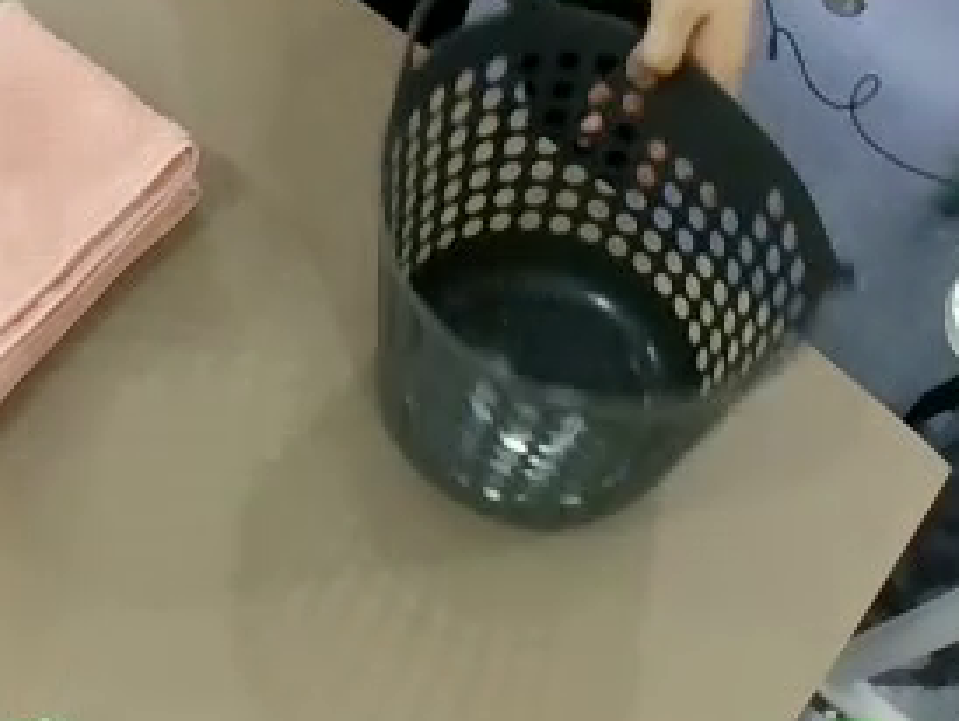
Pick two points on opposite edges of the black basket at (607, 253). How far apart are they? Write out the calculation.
Physical size ≈ 25.8 cm
Edges: (418, 464), (666, 82)
Size in the image = √((666 − 418)² + (464 − 82)²) = 455 px
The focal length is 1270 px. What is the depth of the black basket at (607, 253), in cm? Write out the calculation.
Depth = focal length × physical size ÷ size in the image = 1270 × 25.8 ÷ 455 = 72.0 cm
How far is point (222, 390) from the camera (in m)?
0.774
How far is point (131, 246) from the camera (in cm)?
77.1
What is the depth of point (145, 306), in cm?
78.8
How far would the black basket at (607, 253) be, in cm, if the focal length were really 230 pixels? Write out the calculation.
Depth = focal length × physical size ÷ size in the image = 230 × 25.8 ÷ 455 = 13.0 cm
